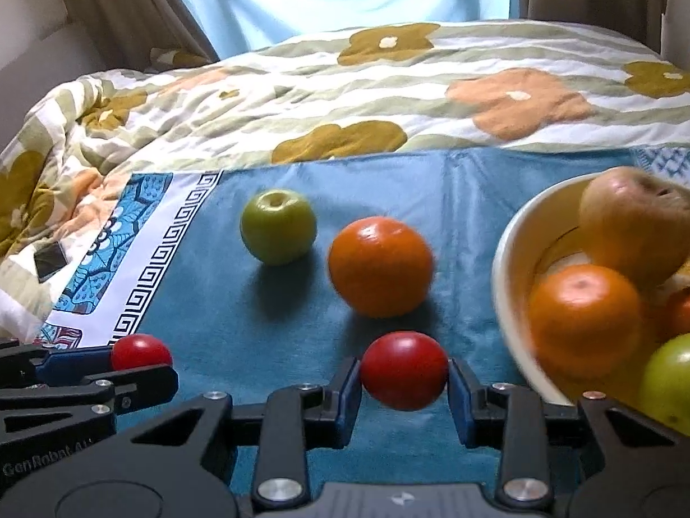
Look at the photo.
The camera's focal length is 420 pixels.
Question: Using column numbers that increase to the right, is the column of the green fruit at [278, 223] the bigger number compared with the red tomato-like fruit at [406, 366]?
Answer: No.

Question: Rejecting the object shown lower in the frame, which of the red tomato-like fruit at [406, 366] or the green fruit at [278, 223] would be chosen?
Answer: The green fruit.

